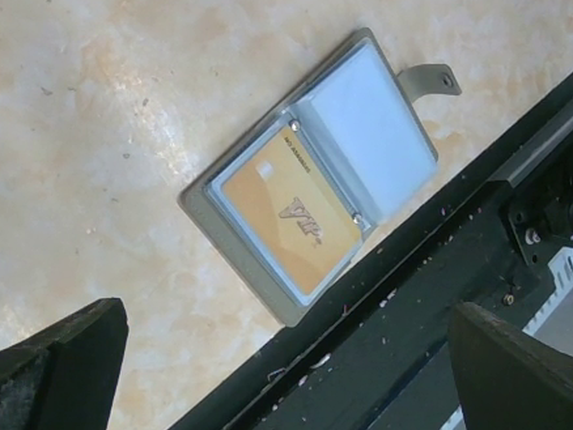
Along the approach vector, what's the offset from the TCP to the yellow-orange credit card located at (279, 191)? Approximately 0.145 metres.
